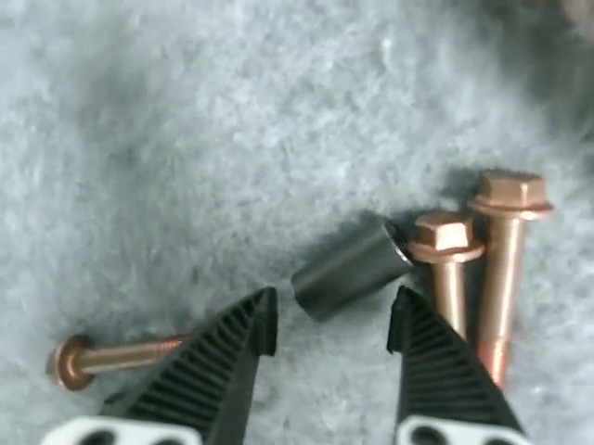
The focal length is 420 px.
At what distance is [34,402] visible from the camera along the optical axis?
0.592 feet

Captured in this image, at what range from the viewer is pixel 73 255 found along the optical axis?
0.159m

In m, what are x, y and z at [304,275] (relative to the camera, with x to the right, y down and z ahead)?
(-0.001, 0.016, 0.128)

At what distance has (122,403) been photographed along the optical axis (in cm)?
8.0

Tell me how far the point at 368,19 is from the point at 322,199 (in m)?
0.052

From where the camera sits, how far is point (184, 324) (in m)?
0.151

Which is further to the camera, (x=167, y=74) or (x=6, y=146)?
(x=6, y=146)

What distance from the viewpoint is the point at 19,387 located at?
18.1 centimetres

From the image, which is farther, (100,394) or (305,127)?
(100,394)

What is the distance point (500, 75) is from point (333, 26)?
47 millimetres

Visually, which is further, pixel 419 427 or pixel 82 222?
pixel 82 222

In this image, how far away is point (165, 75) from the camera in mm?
135

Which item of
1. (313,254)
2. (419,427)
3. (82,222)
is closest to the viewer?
(419,427)

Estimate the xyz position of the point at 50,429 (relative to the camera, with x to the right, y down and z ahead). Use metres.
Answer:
(-0.112, 0.090, 0.181)

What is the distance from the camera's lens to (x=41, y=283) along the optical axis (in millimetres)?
166

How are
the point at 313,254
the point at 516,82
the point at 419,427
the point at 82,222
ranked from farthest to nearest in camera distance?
1. the point at 82,222
2. the point at 313,254
3. the point at 516,82
4. the point at 419,427

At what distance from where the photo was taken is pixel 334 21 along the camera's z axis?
0.119 metres

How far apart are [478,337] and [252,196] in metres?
0.080

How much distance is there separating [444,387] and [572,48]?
3.50 inches

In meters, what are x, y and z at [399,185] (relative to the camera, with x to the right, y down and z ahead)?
(0.027, -0.011, 0.122)

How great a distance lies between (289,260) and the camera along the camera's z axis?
136 millimetres

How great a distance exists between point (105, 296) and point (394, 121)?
4.80 inches

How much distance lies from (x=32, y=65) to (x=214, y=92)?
7.1 centimetres
